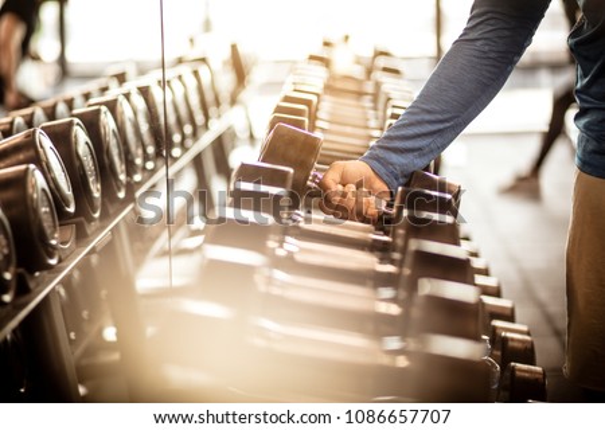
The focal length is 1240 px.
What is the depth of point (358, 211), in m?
1.581
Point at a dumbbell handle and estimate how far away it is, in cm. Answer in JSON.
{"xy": [379, 202], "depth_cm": 160.4}
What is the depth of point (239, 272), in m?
1.285
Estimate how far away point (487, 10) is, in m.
1.673
